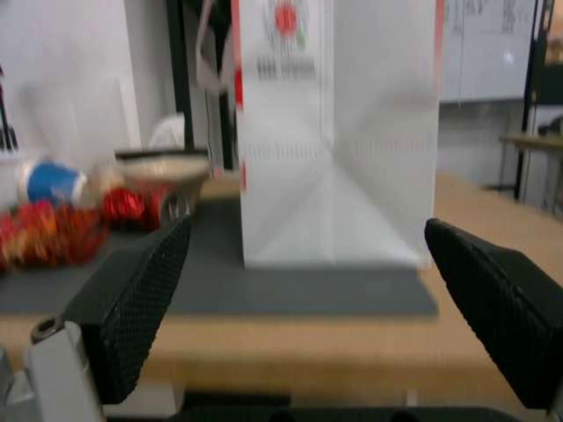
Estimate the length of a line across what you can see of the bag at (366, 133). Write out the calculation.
Actual span ≈ 18.2 cm
Edge pixels: (238, 133), (437, 133)
Apparent span = 437 - 238 = 199 px
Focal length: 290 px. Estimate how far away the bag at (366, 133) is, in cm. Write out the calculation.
Distance from the camera = focal length · actual span / apparent span = 290 · 18.2 / 199 = 26.5 cm
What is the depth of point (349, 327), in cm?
21.1
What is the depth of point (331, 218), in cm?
28.6
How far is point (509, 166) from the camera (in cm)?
266.8
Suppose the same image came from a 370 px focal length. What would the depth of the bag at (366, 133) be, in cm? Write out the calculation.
Distance from the camera = focal length · actual span / apparent span = 370 · 18.2 / 199 = 33.8 cm
